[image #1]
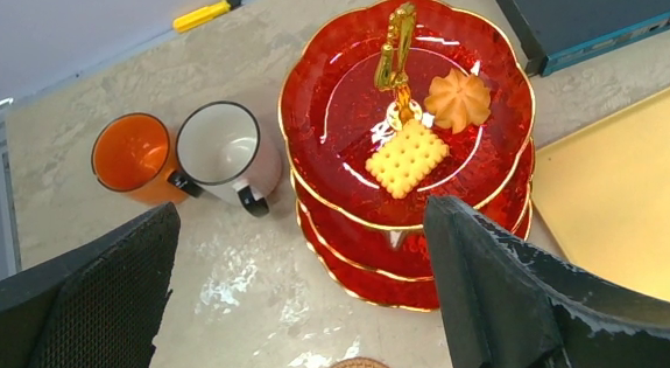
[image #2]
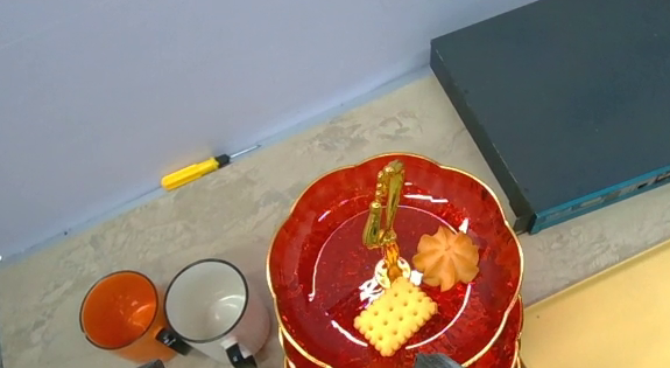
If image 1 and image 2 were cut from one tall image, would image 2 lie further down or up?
Up
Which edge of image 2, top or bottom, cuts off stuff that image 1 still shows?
Bottom
